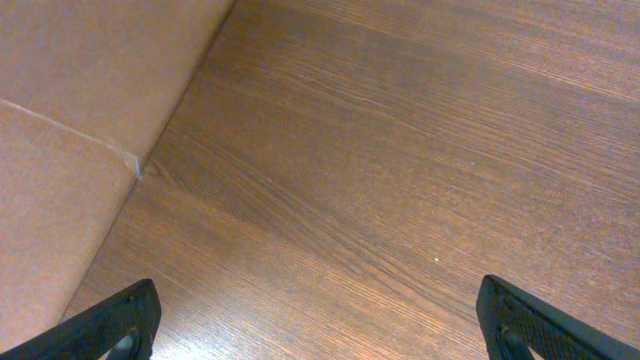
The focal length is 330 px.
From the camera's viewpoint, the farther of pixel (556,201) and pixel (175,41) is pixel (175,41).
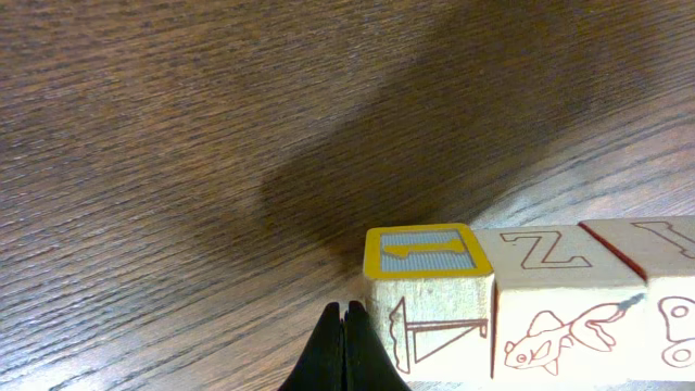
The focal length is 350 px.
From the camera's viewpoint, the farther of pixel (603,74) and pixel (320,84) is pixel (603,74).
